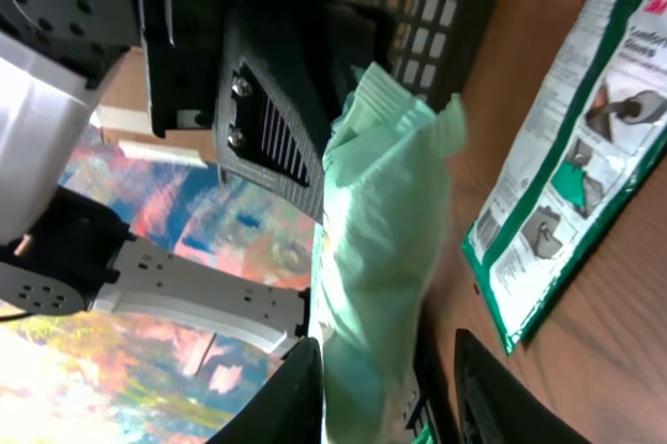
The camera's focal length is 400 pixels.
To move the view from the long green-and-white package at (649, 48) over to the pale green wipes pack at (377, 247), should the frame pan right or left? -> Left.
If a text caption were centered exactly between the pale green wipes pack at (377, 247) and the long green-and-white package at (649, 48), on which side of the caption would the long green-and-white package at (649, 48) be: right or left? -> Right.
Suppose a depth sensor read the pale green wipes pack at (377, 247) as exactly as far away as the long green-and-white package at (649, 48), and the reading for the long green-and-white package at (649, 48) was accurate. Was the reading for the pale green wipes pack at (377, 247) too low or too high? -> Too high.
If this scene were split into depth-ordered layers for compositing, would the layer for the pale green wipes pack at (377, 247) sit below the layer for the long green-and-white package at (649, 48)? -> No.
